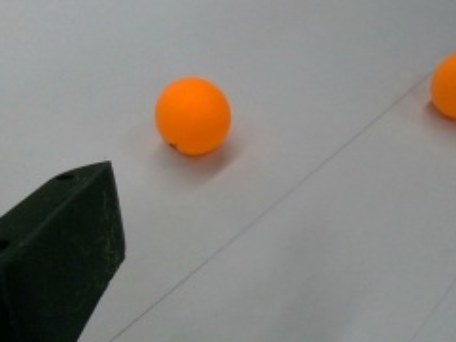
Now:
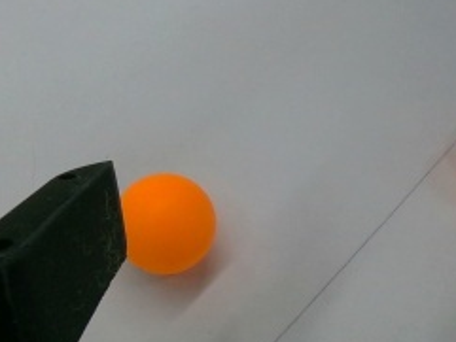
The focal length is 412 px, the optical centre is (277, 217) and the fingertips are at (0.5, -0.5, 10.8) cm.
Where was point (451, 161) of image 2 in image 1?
[414, 96]
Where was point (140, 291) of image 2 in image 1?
[170, 167]
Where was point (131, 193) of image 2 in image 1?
[166, 92]
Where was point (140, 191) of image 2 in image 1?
[172, 90]
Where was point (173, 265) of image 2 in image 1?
[196, 147]
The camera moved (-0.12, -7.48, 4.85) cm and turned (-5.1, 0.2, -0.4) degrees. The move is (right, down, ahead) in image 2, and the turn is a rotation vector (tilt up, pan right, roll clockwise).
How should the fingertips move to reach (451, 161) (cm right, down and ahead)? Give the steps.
In image 1: (414, 96)
Lens distortion: small
With the camera's turn undone = (414, 96) rotated by (5.1, -0.2, 0.4) degrees = (418, 56)
Shift in y = 56 - 161 = -105 px
Pixels from centre = 56 - 217 = -161 px
Depth = (focal length * move down - pixels from centre * move ahead) / shift = (412 * (-7.48) - (-161) * 4.85) / (-105) = (-3081.76 - (-780.85)) / (-105) = -2300.91 / (-105) = 21.9 cm
Right of the camera = (x - centre x) * depth / focal length = (451 - 277) * 21.9 / 412 = 9.2 cm
Down from the camera = (y - centre y) * depth / focal length = (161 - 217) * 21.9 / 412 = -3.0 cm
Offset = (right, down, depth) - fingertips = (9.2, -3.0, 21.9) - (0.5, -0.5, 10.8) = (8.7, -2.5, 11.1) cm
If I closed now, would that point be between the fingertips? no
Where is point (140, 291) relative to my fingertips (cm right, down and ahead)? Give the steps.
In image 1: (170, 167)
Lens distortion: small
With the camera's turn undone = (170, 167) rotated by (5.1, -0.2, 0.4) degrees = (167, 128)
Shift in y = 128 - 291 = -163 px
Pixels from centre = 128 - 217 = -89 px
Depth = (focal length * move down - pixels from centre * move ahead) / shift = (412 * (-7.48) - (-89) * 4.85) / (-163) = (-3081.76 - (-431.65)) / (-163) = -2650.11 / (-163) = 16.3 cm
Right of the camera = (x - centre x) * depth / focal length = (140 - 277) * 16.3 / 412 = -5.4 cm
Down from the camera = (y - centre y) * depth / focal length = (291 - 217) * 16.3 / 412 = 2.9 cm
Offset = (right, down, depth) - fingertips = (-5.4, 2.9, 16.3) - (0.5, -0.5, 10.8) = (-5.9, 3.4, 5.5) cm
If I closed now, would that point be between the fingertips? no
